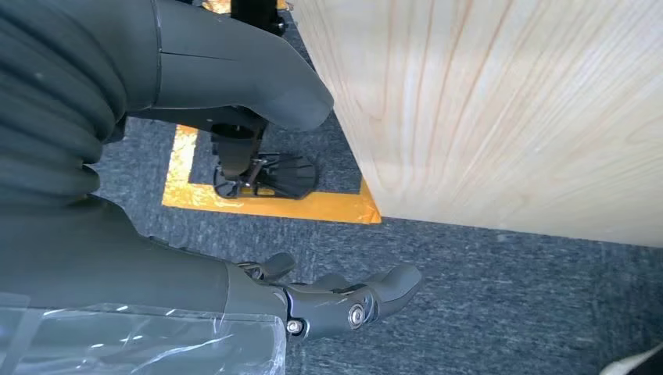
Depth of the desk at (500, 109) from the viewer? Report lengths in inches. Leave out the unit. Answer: 7.4
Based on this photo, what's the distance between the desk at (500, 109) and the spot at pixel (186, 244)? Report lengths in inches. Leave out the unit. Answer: 27.9
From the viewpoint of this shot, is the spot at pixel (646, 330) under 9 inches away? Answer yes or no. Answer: No.
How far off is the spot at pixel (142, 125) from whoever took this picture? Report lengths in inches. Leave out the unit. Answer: 33.0
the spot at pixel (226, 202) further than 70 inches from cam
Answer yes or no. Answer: No.
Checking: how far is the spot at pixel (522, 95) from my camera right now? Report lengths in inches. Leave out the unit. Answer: 6.7
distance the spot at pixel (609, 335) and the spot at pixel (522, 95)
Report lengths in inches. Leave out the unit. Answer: 23.4
